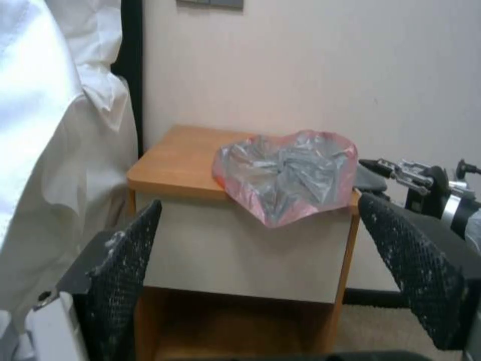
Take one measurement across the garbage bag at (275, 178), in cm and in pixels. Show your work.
Actual span: about 20.9 cm
Edge pixels: (227, 193), (356, 154)
Span in the image = sqrt((356 - 227)^2 + (193 - 154)^2) = 135 px
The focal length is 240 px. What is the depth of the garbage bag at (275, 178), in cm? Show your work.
Distance from the camera = focal length * actual span / span in the image = 240 * 20.9 / 135 = 37.2 cm
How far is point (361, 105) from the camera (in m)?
0.697
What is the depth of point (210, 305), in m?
0.716
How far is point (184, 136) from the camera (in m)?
0.606
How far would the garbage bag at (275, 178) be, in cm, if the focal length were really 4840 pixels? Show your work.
Distance from the camera = focal length * actual span / span in the image = 4840 * 20.9 / 135 = 749.3 cm
